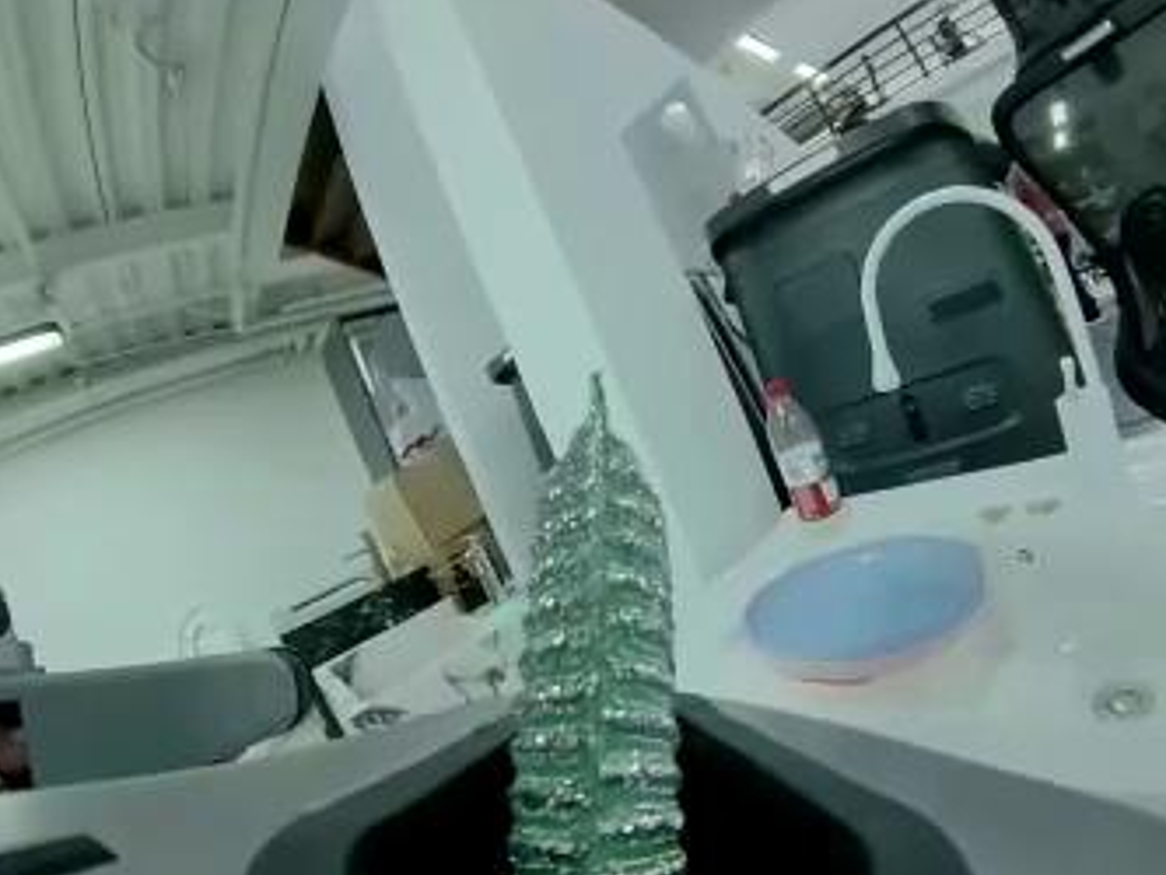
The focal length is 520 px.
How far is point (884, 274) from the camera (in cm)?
81.2
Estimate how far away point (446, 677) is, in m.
0.759
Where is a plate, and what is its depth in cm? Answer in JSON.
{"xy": [863, 603], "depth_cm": 52.7}
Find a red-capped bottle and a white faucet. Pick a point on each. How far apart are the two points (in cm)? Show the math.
Red-capped bottle: at (803, 453), depth ≈ 66.6 cm
White faucet: at (1090, 428), depth ≈ 42.4 cm
Offset in the image plane ≈ 23.3 cm
Depth offset = 66.6 - 42.4 = 24.2 cm
Distance = √(offset in the image plane² + depth offset²) = √(23.3² + 24.2²) = 33.6 cm
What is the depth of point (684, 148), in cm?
201.3
